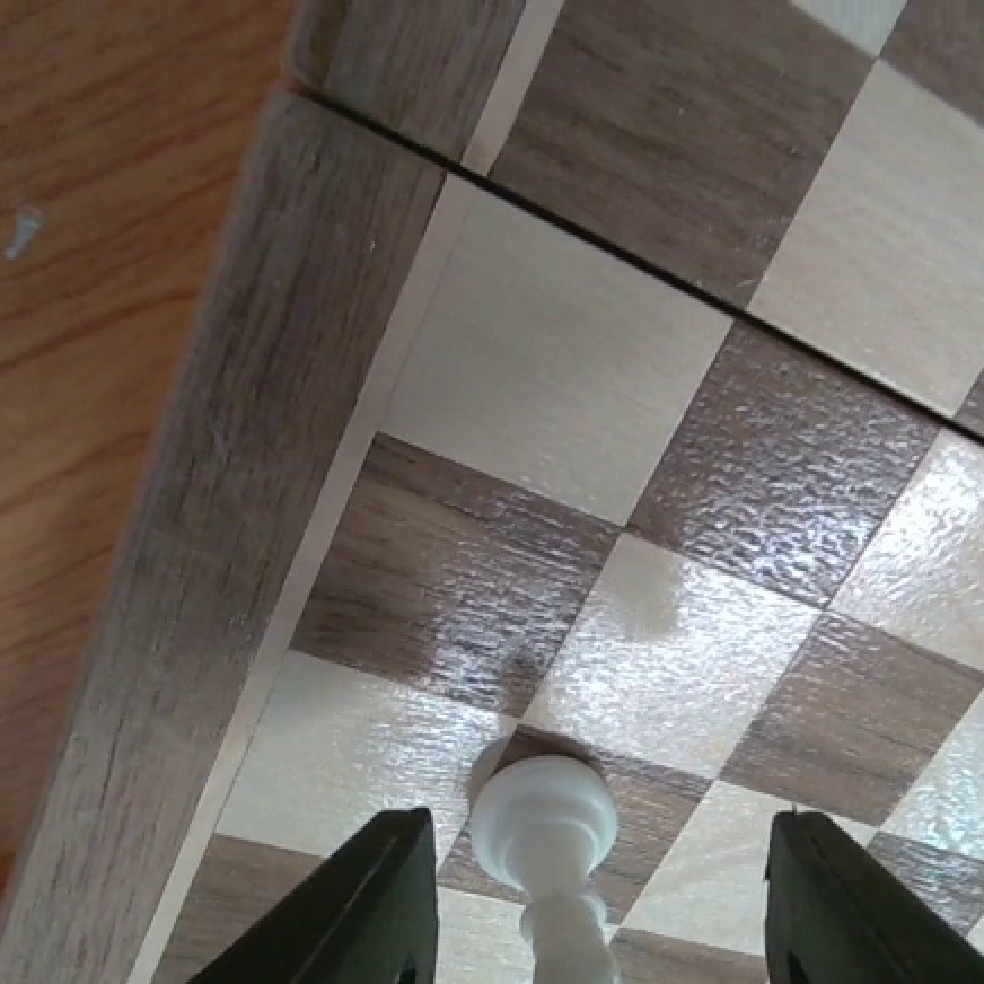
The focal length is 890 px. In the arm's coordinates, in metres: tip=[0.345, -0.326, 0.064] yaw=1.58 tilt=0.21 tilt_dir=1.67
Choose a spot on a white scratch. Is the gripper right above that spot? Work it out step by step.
White scratch: pixel (28, 220)
Where the gripper would land: (567, 730)
Gap right in the picture ≈ -0.060 m
Gap up in the picture ≈ 0.064 m
Picture right, in the arm's axes = (cos(yaw), sin(yaw)) = (cos(1.58), sin(1.58)) = (-0.009, 1.000)
Picture up, in the arm's axes = (-sin(yaw), cos(yaw)) = (-1.000, -0.009)
Move = gap right × picture right + gap up × picture up = -0.060 × (-0.009, 1.000) + 0.064 × (-1.000, -0.009) = (-0.063, -0.061) m
New position = tip + move = (0.345, -0.326) + (-0.063, -0.061) = (0.282, -0.387) m
Distance to move = √((-0.063)² + (-0.061)²) = 0.088 m
Lined up (within 0.02 m)? 0.088 ≥ 0.02, so no
